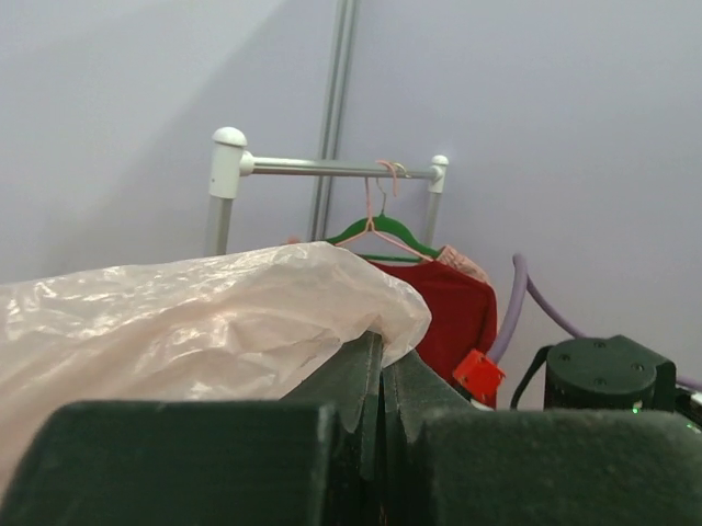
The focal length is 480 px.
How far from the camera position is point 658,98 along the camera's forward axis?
2.184 ft

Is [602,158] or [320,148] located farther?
[320,148]

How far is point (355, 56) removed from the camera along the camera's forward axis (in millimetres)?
904

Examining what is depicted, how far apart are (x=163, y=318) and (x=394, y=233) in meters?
0.58

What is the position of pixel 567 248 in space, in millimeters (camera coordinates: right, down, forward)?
(361, -25, 765)

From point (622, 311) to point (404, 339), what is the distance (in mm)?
755

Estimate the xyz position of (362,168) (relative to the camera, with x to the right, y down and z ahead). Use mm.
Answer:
(16, -126, 630)

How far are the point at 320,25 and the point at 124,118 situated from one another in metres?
0.42

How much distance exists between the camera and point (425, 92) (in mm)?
842

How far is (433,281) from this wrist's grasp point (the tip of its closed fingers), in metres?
0.58

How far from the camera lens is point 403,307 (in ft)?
0.43

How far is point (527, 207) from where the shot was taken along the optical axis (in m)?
0.79

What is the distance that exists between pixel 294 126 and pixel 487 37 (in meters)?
0.36

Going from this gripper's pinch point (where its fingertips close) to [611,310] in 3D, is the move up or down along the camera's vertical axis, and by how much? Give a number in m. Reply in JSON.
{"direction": "down", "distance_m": 0.058}

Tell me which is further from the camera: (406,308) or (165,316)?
(165,316)

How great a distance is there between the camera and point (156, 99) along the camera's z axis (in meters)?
0.62

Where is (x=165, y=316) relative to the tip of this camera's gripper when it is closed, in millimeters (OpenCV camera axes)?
(-74, -2, 20)

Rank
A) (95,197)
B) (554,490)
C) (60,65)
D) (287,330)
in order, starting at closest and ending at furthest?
(554,490) → (287,330) → (60,65) → (95,197)

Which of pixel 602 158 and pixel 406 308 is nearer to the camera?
pixel 406 308

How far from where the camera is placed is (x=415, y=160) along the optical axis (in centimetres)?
87.2

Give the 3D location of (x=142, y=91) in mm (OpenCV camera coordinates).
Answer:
(-256, -211, 600)

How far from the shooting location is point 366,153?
92.1cm

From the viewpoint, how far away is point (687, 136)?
65.6 centimetres

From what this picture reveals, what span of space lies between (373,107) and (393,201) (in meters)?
0.18

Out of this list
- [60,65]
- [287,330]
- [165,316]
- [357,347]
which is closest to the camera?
[357,347]

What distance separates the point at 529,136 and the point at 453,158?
0.13m

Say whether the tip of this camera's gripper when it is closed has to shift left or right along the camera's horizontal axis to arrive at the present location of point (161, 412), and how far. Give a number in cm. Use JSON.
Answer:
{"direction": "left", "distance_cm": 2.3}
